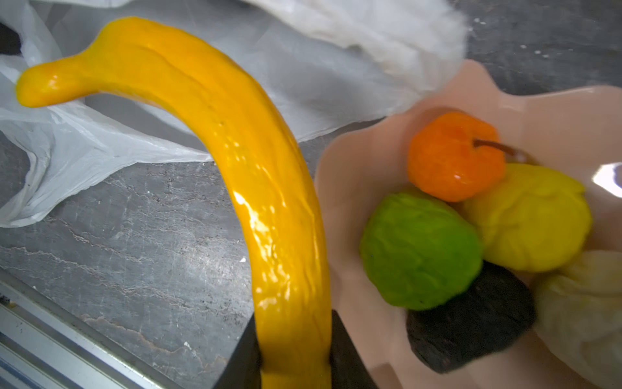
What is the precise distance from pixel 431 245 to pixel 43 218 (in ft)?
1.151

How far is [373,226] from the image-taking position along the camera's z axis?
0.152m

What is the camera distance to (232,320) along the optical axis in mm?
205

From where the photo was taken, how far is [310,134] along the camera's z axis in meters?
0.210

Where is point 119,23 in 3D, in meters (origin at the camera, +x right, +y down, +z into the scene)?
(-0.061, -0.054, 0.074)

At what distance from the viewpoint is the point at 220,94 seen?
66 mm

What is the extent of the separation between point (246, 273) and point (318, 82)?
0.610ft

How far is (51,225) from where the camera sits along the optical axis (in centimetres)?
22.2

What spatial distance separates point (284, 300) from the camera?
67 mm

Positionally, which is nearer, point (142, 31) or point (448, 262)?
point (142, 31)

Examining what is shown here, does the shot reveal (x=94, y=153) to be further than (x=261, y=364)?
Yes

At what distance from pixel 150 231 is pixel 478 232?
0.275 metres

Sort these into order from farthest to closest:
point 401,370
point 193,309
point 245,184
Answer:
point 193,309
point 401,370
point 245,184

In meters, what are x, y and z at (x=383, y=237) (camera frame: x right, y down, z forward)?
(0.056, 0.027, 0.143)

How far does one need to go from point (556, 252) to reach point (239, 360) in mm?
183

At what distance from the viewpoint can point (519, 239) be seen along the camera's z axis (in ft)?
0.435

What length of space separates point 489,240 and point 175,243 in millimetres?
255

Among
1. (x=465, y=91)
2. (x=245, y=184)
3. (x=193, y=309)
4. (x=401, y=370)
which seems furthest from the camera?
(x=193, y=309)

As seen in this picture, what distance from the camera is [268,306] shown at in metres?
0.068

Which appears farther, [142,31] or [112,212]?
[112,212]

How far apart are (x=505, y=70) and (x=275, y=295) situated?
279 mm

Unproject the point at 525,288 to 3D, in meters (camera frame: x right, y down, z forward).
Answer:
(0.154, 0.059, 0.147)

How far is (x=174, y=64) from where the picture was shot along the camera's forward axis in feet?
0.225
